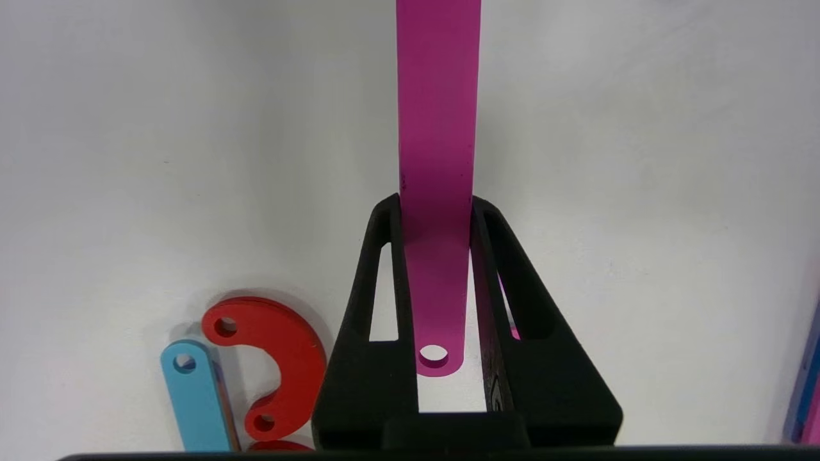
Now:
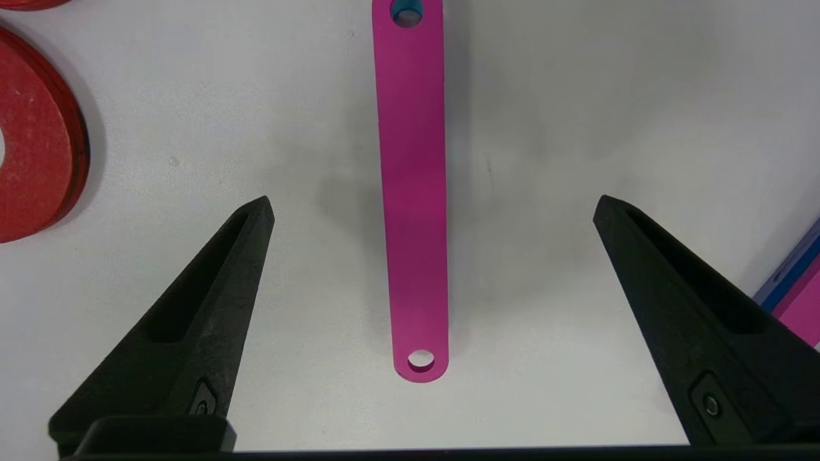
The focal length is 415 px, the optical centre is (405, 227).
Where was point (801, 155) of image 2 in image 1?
[783, 294]
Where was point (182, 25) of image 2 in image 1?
hidden
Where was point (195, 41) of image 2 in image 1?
hidden
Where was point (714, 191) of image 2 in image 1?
[737, 336]
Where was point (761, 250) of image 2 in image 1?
[787, 354]
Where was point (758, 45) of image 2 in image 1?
[722, 252]
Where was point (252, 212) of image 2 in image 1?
on the gripper
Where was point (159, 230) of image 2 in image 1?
out of view
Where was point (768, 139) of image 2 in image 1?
[756, 295]
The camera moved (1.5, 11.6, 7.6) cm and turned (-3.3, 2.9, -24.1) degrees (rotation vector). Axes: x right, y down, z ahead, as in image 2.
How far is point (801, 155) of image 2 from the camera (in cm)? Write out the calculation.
Match in image 1: (783, 294)
Lens distortion: small
With the camera's turn undone = (783, 294) rotated by (3.3, -2.9, 24.1) degrees = (690, 404)
Disparity in y = 404 - 155 = 249 px
Pixels from centre = 404 - 227 = 177 px
Depth = (focal length × move down - pixels from centre × move ahead) / disparity = (415 × 11.6 - 177 × 7.6) / 249 = (4814 - 1345.2) / 249 = 3468.8 / 249 = 13.9 cm
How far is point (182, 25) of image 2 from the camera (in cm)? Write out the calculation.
Match in image 1: hidden, so can't triangulate
Depth by eye ≈ 12.5 cm
